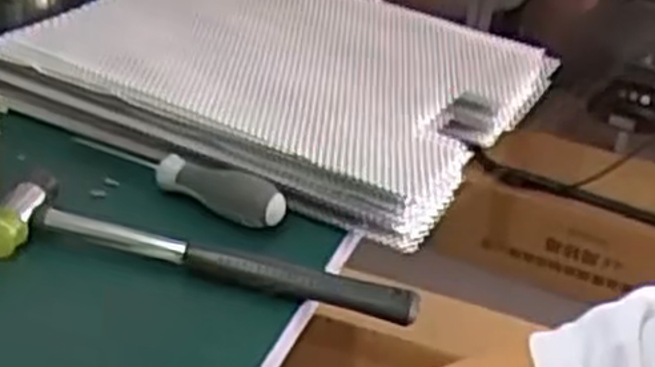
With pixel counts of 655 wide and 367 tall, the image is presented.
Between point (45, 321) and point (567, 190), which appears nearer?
point (45, 321)

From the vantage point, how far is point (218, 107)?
0.695 meters

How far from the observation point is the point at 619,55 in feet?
5.436

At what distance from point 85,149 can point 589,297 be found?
1.335m

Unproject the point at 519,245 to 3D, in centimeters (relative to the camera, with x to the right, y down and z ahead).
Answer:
(35.0, 11.3, 178.7)

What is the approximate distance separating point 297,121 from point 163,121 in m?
0.107

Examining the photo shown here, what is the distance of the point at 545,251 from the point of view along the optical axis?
178.5 centimetres

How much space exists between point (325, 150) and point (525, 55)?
0.192 meters

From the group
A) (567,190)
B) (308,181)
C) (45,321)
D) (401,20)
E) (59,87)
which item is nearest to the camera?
(45,321)

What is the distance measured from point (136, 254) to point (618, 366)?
1.010 feet

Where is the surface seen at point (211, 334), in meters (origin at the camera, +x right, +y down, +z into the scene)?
(-0.063, 0.082, 0.524)

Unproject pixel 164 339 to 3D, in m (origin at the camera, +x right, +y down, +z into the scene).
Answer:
(-0.087, 0.084, 0.519)

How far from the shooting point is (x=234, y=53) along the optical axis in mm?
724

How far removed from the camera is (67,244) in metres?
0.560

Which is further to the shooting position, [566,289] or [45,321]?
[566,289]

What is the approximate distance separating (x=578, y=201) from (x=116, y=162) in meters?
1.252

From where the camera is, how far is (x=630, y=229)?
5.698 feet

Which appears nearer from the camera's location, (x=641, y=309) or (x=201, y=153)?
(x=641, y=309)

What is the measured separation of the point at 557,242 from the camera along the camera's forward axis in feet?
5.796

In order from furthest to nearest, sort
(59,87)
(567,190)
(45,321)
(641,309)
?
(567,190)
(59,87)
(45,321)
(641,309)

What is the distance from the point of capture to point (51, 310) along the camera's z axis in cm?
52.3

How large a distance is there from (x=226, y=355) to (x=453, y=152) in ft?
0.704

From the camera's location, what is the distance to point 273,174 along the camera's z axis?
602 millimetres
